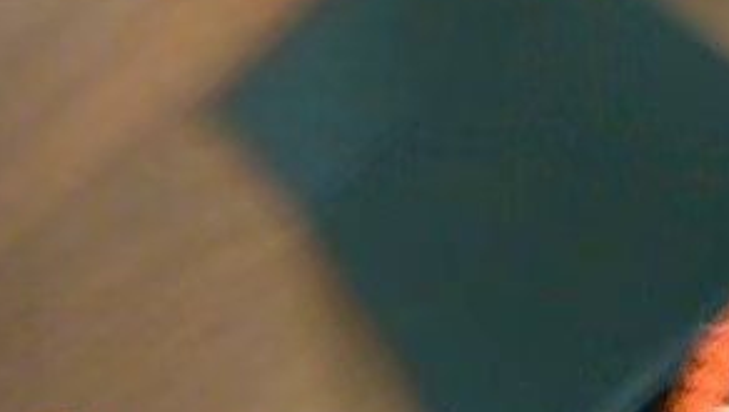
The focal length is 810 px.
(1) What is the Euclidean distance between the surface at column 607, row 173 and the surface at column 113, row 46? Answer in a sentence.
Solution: The Euclidean distance from the surface at column 607, row 173 to the surface at column 113, row 46 measures 27.7 centimeters.
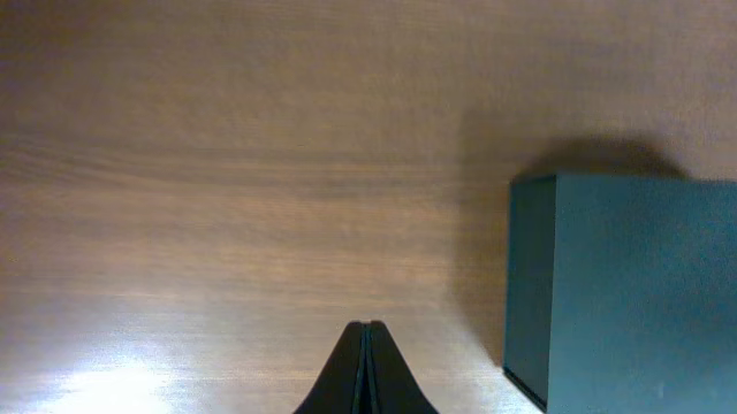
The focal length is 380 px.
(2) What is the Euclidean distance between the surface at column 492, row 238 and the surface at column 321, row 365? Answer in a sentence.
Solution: The Euclidean distance from the surface at column 492, row 238 to the surface at column 321, row 365 measures 20.1 centimeters.
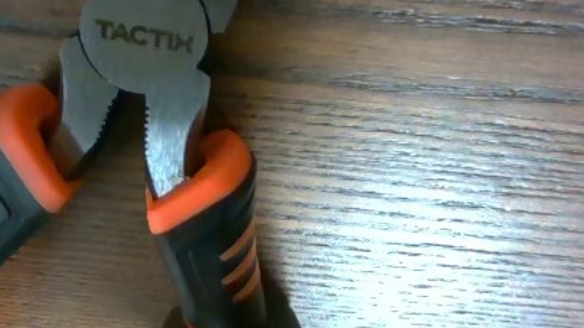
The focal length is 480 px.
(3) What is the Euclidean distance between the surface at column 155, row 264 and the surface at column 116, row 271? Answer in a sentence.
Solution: The Euclidean distance from the surface at column 155, row 264 to the surface at column 116, row 271 measures 0.8 centimeters.
